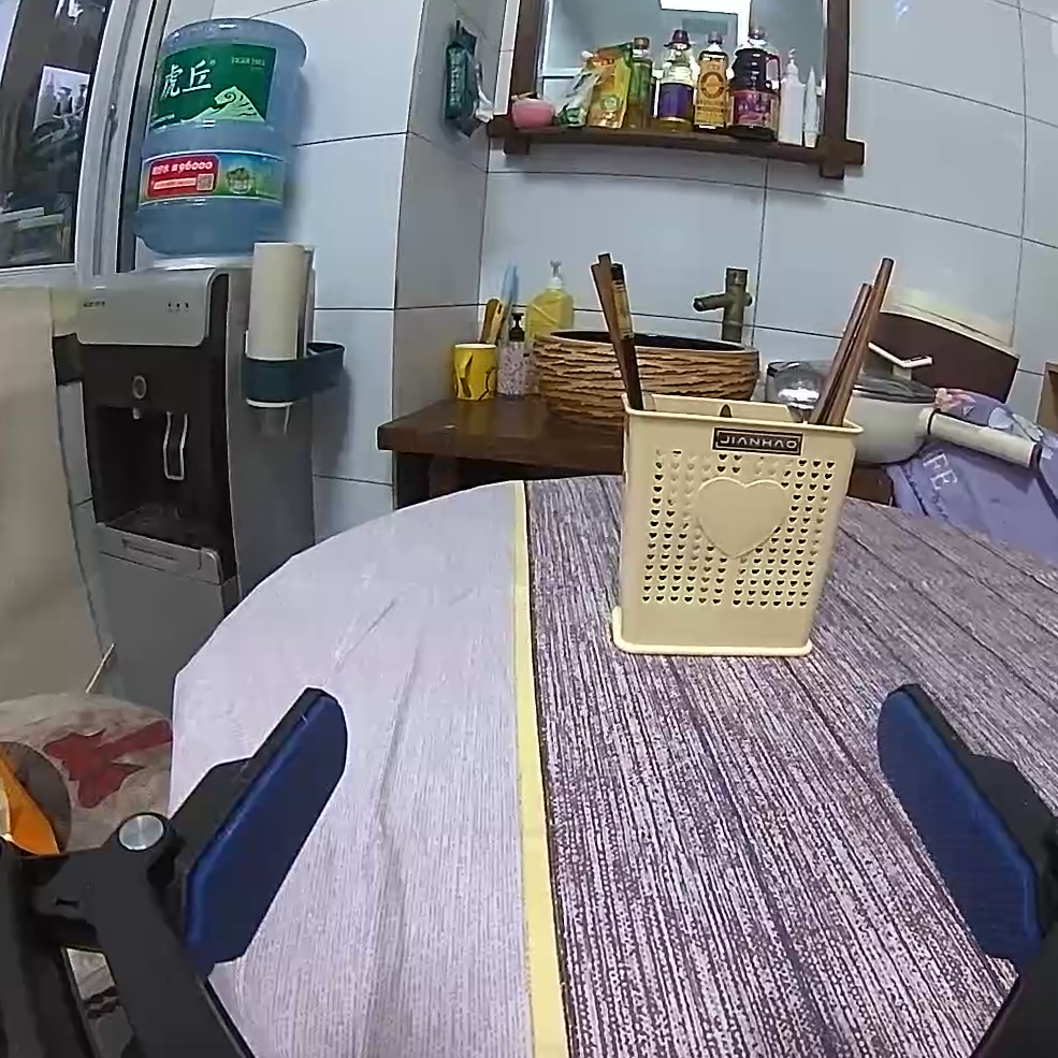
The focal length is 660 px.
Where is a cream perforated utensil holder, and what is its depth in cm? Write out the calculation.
Location: (732, 491)
Edge pixels: (623, 521), (835, 537)
Span in pixels = √((835 − 623)² + (537 − 521)²) = 213 px
Actual span ≈ 13.3 cm
Distance = focal length × actual span / span in pixels = 660 × 13.3 / 213 = 41.2 cm
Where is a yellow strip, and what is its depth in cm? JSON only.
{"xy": [547, 1000], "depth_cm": 17.8}
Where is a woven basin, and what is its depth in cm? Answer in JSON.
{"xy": [577, 365], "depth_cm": 98.9}
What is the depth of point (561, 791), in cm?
28.9
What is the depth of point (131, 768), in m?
0.364
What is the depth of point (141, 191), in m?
0.754
